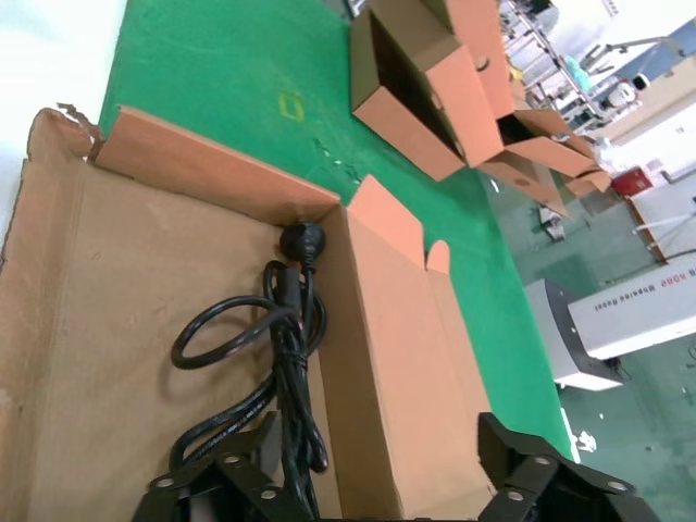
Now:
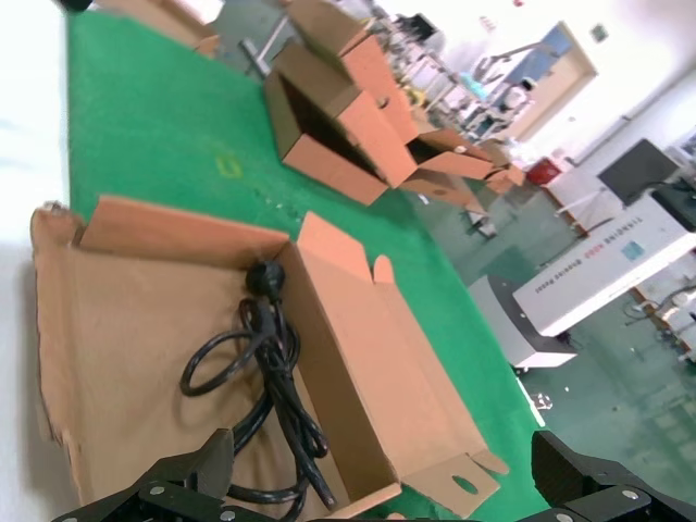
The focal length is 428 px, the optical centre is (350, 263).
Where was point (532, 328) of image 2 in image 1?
[580, 346]
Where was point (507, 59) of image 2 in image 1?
[623, 50]
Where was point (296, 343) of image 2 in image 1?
[321, 322]
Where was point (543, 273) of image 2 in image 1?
[607, 291]
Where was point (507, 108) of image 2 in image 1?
[609, 105]
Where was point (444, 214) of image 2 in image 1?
[512, 206]
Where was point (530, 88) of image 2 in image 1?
[641, 87]
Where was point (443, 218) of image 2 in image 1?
[510, 209]
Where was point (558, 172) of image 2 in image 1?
[648, 185]
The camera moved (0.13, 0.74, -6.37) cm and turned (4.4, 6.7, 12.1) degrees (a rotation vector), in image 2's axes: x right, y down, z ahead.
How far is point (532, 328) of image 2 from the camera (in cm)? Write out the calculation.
Match in image 1: (580, 346)
Lens distortion: small
Without the rotation = (580, 346) rotated by (-4.4, -6.7, -12.1) degrees = (537, 332)
Disparity in x = 537 - 532 = 5 px, too small to triangulate
Depth by eye ≈ 229.4 cm
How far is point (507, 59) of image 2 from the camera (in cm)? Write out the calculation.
Match in image 1: (623, 50)
Lens distortion: small
Without the rotation = (623, 50) rotated by (-4.4, -6.7, -12.1) degrees = (508, 58)
Disparity in x = 508 - 507 = 1 px, too small to triangulate
Depth by eye ≈ 543.6 cm
